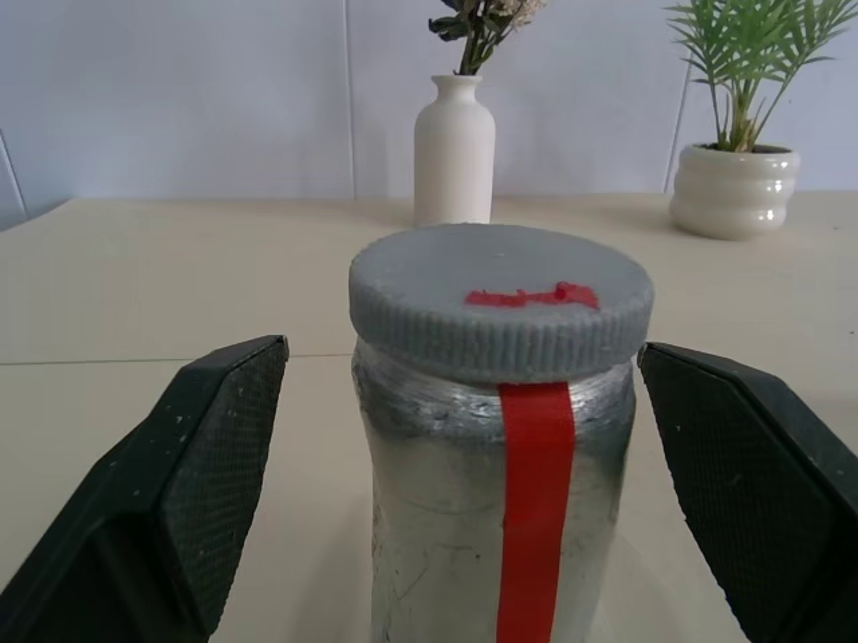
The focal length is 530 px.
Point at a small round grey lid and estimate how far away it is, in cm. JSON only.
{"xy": [489, 304], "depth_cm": 6.9}
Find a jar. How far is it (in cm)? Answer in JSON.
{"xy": [502, 334], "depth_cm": 6.5}
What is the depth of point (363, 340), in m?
0.08
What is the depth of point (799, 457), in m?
0.06
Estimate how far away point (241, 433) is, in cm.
7.6
